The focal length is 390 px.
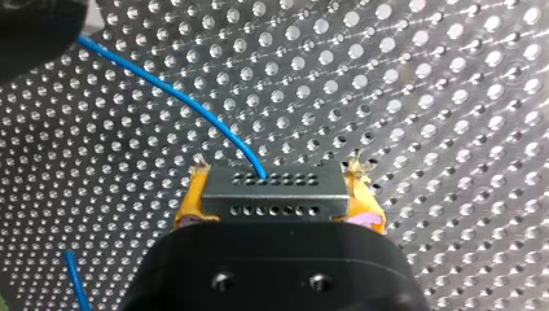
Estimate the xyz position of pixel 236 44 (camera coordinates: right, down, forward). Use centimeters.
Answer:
(-2.7, -8.4, 28.2)

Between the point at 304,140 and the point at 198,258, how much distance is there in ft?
0.719

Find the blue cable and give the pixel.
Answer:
[178,93]

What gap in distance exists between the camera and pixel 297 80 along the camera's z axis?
0.276 m

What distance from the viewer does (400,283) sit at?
7.4cm

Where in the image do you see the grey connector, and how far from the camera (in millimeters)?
(272, 185), 116 millimeters

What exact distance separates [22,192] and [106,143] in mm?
140

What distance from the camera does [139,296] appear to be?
7.2 cm

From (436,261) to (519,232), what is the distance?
59 millimetres

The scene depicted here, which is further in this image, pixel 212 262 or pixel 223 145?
pixel 223 145

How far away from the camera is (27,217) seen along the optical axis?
1.396ft

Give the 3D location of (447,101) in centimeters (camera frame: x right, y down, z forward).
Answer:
(11.2, -3.8, 25.1)

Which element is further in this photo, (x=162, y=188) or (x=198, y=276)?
(x=162, y=188)

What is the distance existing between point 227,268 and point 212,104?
0.790ft

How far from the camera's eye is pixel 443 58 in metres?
0.243

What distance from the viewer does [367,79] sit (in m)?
0.261

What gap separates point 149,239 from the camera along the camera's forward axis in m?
0.381

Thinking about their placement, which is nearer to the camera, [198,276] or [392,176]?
[198,276]

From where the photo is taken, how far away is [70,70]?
0.335m
